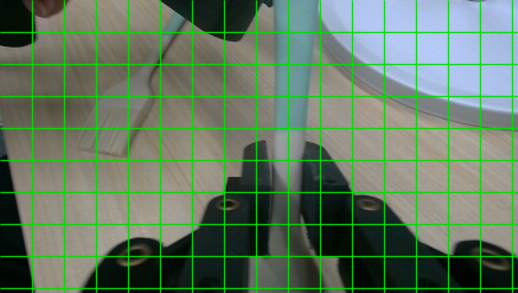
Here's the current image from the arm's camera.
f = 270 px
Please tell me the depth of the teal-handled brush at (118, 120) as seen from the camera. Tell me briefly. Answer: I'd estimate 156 mm.
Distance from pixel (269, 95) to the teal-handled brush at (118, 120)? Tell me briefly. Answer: 90 mm
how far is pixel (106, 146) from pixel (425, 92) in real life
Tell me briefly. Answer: About 174 mm.
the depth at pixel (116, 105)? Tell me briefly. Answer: Estimated at 161 mm.
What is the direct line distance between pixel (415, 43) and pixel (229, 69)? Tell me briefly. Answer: Roughly 116 mm.
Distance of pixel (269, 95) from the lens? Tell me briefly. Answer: The camera is 160 mm from pixel (269, 95).
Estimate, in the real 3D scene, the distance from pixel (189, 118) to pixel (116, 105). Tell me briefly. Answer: 46 mm
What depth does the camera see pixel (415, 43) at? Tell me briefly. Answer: Roughly 158 mm.
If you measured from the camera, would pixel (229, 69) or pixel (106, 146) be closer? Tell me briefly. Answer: Pixel (106, 146) is nearer the lens.
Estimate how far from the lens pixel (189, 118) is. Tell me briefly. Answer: It's roughly 157 mm from the lens.
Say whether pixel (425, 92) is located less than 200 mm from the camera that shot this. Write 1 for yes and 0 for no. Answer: 1
